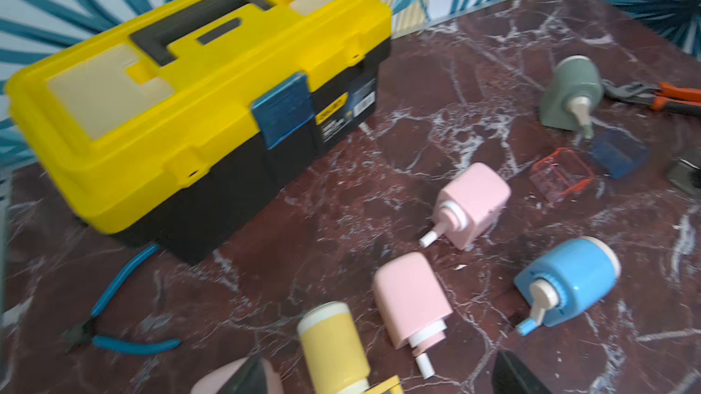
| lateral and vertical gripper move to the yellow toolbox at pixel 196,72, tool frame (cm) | 16.2 left, then 4.9 up |
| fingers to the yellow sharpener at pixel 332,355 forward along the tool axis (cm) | 10.5 |
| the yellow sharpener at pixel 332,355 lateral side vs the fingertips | left |
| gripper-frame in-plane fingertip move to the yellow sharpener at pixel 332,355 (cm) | 3.8 left, then 13.9 down |
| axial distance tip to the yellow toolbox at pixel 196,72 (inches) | 8.9 |
